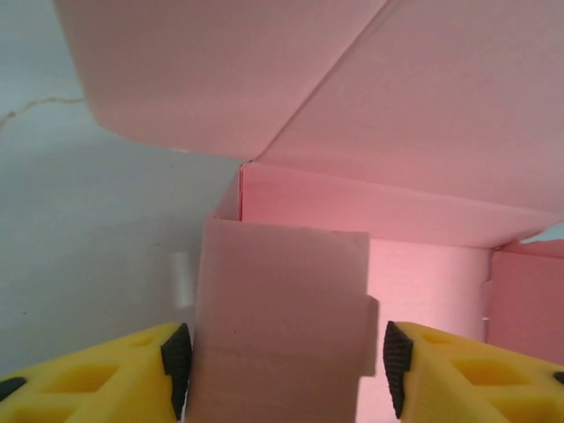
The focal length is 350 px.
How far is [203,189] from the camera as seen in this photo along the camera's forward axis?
14.4cm

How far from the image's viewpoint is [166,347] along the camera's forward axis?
7.7 centimetres

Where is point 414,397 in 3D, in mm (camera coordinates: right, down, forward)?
(29, 41, 74)

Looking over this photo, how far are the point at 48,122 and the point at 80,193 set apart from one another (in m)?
0.027

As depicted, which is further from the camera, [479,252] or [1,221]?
[479,252]

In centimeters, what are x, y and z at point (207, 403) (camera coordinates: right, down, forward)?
(-1.7, 4.4, 7.9)

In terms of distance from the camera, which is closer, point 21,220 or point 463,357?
point 463,357

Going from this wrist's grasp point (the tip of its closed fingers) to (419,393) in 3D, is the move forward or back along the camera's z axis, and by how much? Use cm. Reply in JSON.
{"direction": "back", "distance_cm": 2.2}

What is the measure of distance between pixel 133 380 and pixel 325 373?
0.042 metres

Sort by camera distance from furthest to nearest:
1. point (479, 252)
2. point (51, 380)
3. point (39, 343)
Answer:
point (479, 252) > point (39, 343) > point (51, 380)

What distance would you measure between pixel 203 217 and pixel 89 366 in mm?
78

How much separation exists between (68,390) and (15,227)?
0.071 meters

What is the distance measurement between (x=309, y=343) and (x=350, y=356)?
0.010 metres

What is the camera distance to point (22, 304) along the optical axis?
0.109 metres

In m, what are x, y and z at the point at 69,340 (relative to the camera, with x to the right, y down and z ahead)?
(-0.070, 0.043, 0.113)

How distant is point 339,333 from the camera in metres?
0.082

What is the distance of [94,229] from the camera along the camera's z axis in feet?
0.401

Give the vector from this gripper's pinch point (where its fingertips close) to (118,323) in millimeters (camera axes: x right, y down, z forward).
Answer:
(-59, 5, 27)

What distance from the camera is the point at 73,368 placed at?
0.068 metres

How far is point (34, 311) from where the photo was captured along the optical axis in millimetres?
110

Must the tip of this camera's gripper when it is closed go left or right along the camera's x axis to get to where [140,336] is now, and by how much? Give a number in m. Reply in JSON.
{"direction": "left", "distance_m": 0.035}

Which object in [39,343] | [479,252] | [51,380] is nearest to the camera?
[51,380]

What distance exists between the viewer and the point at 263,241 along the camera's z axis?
0.084 m

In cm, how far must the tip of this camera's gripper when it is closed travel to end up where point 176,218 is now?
6.9

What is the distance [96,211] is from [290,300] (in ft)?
0.271

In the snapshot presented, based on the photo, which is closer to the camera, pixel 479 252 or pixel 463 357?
pixel 463 357

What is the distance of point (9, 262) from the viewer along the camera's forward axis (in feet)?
0.357
